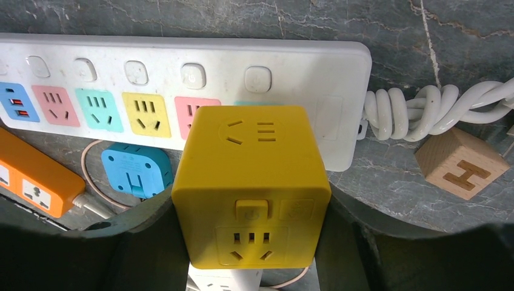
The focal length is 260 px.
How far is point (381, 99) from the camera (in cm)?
14.8
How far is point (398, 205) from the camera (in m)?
0.210
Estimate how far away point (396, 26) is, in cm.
14.9
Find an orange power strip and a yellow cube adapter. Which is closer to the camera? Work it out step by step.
Orange power strip: at (36, 178), depth ≈ 27.3 cm
Yellow cube adapter: at (250, 192), depth ≈ 9.3 cm
Comparison: 9.3 < 27.3
Closer to the camera: yellow cube adapter
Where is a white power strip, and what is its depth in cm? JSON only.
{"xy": [80, 78], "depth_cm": 18.5}
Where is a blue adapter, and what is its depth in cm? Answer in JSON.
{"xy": [136, 163], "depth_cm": 23.9}
